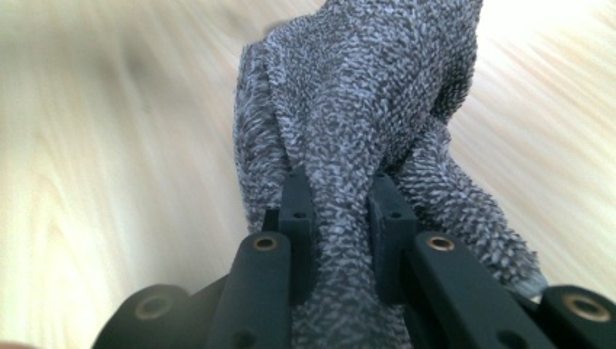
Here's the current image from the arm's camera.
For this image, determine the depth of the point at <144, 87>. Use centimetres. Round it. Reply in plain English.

The estimated depth of the point at <144, 87> from the camera is 25 cm.

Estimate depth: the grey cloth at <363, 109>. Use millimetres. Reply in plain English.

The range from the camera to the grey cloth at <363, 109> is 80 mm.

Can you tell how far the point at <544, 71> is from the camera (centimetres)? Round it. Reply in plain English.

The point at <544, 71> sits 22 cm from the camera.

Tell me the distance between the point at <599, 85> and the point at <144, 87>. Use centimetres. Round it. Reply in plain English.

The distance of the point at <599, 85> from the point at <144, 87> is about 33 cm.

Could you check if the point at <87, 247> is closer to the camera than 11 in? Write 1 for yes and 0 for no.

1

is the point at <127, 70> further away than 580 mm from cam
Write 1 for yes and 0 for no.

0

